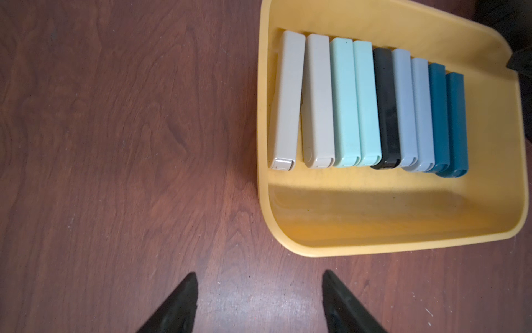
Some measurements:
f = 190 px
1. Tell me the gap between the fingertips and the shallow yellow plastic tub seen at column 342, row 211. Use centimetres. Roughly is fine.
17 cm
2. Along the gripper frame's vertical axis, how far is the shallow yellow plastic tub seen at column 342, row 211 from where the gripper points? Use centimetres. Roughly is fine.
6 cm down
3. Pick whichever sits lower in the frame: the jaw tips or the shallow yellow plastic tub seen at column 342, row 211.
the jaw tips
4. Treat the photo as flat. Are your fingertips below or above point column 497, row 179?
below
